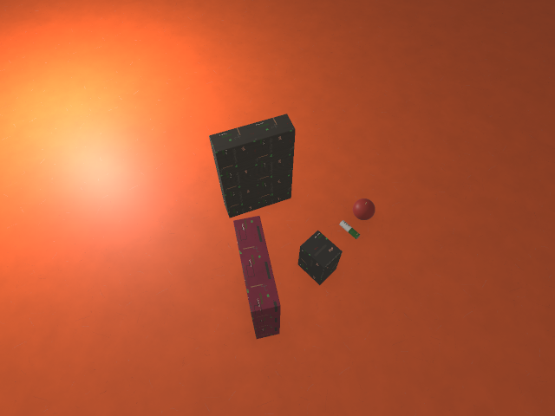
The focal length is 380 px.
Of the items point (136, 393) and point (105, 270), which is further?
point (105, 270)

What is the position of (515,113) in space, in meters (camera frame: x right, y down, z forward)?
(0.839, -0.335, 1.352)

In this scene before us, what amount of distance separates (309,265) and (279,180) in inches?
9.76

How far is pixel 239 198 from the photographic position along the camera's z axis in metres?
1.066

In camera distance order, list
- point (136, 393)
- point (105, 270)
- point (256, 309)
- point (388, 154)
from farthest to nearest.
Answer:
1. point (388, 154)
2. point (105, 270)
3. point (136, 393)
4. point (256, 309)

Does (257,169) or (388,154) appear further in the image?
(388,154)

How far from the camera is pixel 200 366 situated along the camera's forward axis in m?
0.927

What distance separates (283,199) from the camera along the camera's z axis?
1.159 m

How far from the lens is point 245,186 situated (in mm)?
1027

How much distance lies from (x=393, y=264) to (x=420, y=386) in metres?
0.308

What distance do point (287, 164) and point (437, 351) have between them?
0.601 m

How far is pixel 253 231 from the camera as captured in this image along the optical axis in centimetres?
83.4

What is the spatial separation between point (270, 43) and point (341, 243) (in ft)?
2.973

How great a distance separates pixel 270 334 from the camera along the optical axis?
0.944 m

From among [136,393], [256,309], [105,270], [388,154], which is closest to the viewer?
[256,309]

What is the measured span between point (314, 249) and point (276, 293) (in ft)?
0.717

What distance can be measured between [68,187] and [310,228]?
75.4 cm

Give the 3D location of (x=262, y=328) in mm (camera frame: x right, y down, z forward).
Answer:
(-35, 274, 873)

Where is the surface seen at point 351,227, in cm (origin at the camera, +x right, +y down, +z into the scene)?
(21.3, 5.6, 110.1)

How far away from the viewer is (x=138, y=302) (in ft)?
3.301

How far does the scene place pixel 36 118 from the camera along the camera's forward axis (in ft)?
4.372

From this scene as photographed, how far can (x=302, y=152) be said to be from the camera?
49.63 inches
